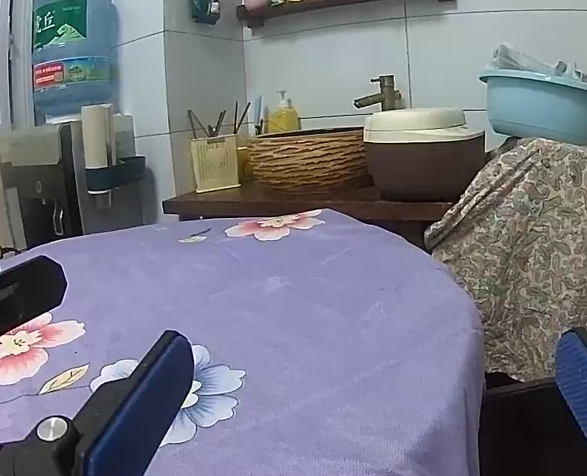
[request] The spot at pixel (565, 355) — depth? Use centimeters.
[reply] 9.8 centimeters
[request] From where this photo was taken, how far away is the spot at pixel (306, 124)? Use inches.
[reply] 58.0 inches
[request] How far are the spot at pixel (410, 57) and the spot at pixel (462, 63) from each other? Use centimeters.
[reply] 16.1 centimeters
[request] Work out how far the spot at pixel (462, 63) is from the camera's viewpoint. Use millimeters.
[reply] 1184 millimeters
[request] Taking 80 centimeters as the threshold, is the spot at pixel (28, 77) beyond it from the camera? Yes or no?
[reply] yes
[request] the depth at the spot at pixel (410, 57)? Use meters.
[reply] 1.252 meters
